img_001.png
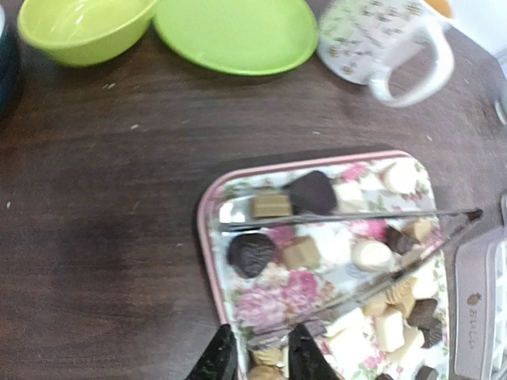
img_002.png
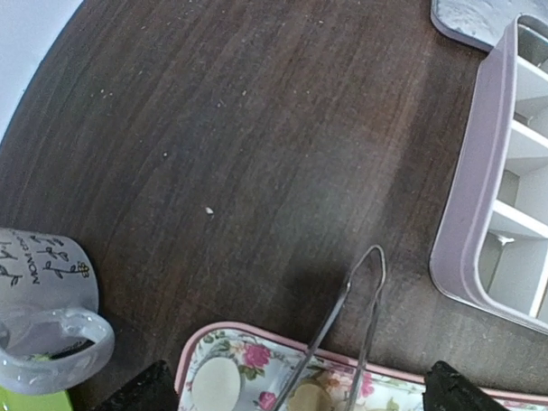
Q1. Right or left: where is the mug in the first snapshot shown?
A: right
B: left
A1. A

